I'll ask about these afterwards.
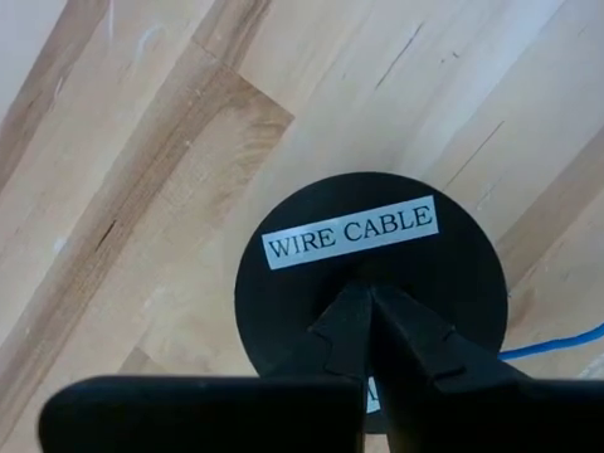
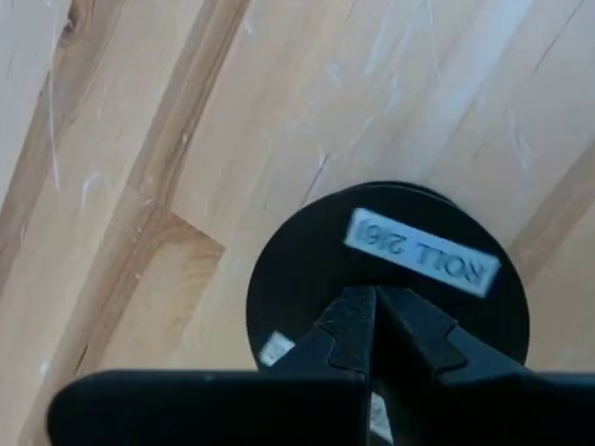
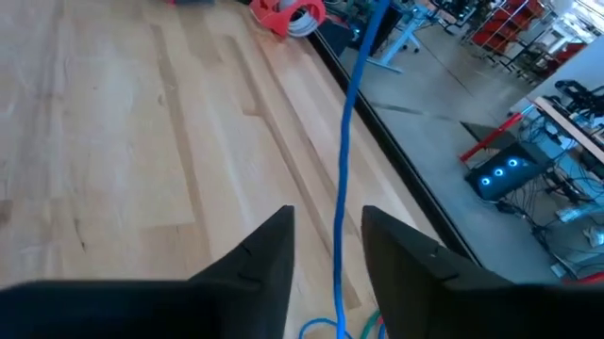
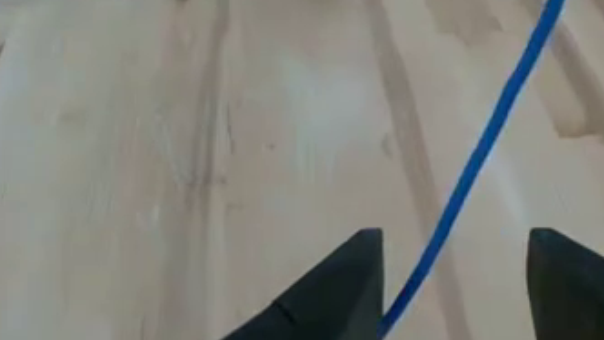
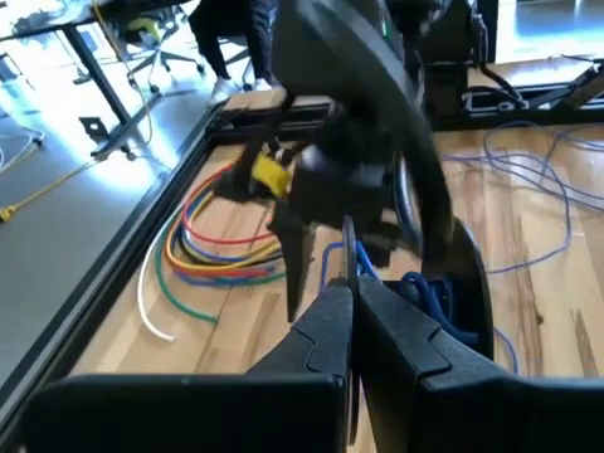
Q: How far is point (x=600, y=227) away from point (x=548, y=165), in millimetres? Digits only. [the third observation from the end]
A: 1214
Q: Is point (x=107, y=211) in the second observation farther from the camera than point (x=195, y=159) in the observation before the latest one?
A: no
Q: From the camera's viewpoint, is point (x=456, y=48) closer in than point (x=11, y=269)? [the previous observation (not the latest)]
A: no
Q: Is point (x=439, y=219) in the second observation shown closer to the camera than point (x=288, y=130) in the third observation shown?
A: yes
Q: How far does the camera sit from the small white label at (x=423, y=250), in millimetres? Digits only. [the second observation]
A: 91
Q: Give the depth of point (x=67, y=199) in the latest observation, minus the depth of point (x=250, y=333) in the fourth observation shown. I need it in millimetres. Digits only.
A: 2379
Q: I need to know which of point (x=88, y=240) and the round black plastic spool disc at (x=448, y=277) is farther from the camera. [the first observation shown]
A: point (x=88, y=240)
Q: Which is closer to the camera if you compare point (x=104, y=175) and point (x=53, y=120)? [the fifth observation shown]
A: point (x=104, y=175)
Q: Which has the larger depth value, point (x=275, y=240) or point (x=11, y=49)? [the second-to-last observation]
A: point (x=11, y=49)
